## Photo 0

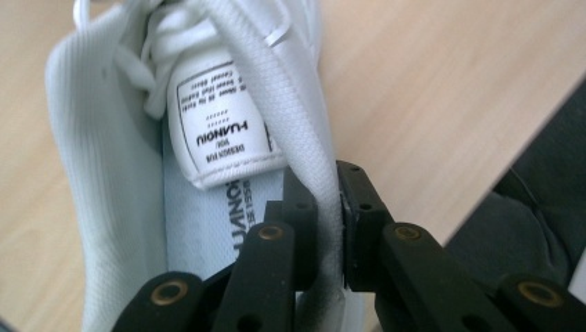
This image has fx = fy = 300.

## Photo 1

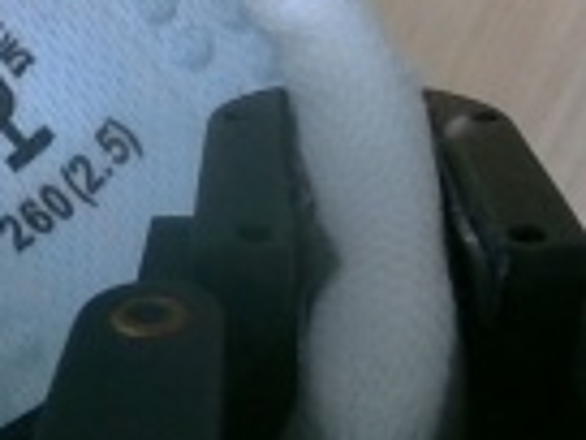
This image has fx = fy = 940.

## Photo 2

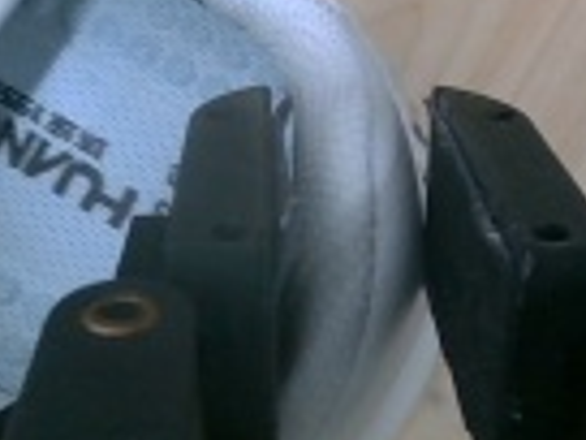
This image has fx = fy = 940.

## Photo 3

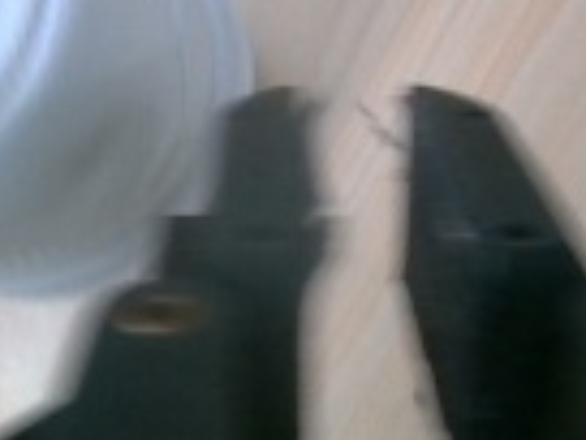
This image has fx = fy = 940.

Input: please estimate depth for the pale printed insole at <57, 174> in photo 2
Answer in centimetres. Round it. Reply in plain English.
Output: Somewhere near 13 centimeters.
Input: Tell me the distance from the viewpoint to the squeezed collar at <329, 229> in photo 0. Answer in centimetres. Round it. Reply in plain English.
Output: Around 9 centimeters.
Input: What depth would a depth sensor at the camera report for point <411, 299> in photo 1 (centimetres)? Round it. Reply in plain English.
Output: It's roughly 8 centimeters from the lens.
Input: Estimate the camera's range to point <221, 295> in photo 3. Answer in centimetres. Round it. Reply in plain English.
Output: 7 centimeters.
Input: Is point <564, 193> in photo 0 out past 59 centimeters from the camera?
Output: no
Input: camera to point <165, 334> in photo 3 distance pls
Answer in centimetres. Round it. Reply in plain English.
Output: 7 centimeters, roughly.
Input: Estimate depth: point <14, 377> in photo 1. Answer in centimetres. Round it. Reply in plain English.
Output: It's about 13 centimeters away.
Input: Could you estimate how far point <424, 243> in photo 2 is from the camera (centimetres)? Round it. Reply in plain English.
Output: It's 9 centimeters away.
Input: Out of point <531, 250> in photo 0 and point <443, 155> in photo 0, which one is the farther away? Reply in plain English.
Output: point <531, 250> in photo 0
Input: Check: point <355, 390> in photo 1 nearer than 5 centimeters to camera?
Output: no
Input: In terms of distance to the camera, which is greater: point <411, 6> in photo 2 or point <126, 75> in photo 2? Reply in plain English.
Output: Point <411, 6> in photo 2 is farther.
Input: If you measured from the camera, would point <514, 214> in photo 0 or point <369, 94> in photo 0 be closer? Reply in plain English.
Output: Point <369, 94> in photo 0.
